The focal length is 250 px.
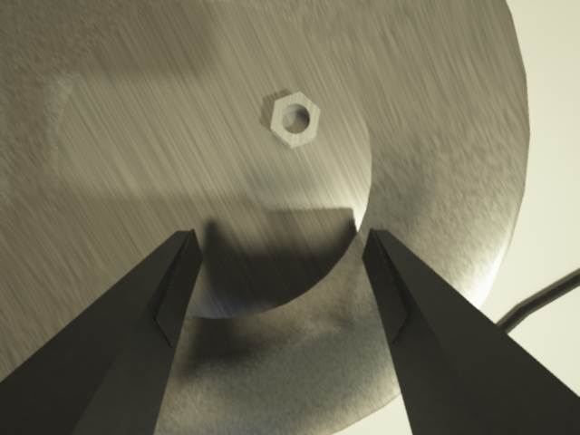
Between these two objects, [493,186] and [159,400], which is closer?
[159,400]

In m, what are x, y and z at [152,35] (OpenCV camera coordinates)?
(-0.050, -0.066, 0.090)

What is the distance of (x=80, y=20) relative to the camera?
86mm

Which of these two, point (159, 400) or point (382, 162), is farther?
point (382, 162)

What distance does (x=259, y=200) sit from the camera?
99 millimetres

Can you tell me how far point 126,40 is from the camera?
9.0cm

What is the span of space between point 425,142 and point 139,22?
112mm

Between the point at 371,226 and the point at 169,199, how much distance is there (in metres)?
0.08

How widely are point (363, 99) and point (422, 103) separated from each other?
21 mm

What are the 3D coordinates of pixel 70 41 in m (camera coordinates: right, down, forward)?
(-0.077, -0.062, 0.088)

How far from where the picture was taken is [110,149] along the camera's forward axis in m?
0.10

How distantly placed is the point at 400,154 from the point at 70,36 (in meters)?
0.12

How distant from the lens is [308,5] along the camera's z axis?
0.09 metres

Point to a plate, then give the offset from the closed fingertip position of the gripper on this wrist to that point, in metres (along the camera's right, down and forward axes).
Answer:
[265, 213], offset (-0.007, -0.011, 0.009)

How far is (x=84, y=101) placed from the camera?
93 millimetres

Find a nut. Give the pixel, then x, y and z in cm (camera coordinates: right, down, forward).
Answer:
(299, 106), at (0.3, -4.0, 8.9)

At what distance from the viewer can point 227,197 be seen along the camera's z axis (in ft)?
0.32

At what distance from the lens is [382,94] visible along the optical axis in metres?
0.09
